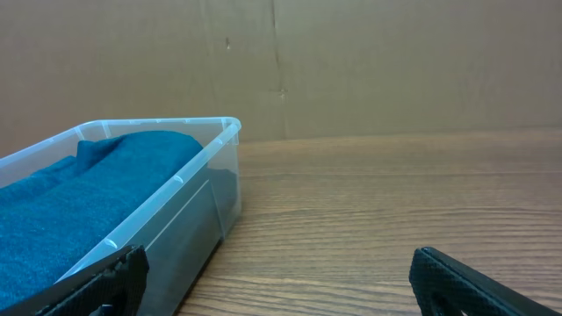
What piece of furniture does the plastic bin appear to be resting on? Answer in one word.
Table
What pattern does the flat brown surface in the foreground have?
Wood grain
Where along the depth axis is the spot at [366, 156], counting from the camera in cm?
approx. 54 cm
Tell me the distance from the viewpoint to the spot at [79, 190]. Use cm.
approx. 26 cm
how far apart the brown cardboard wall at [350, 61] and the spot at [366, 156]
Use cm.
approx. 20 cm
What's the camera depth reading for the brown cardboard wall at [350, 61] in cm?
approx. 58 cm
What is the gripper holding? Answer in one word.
Nothing
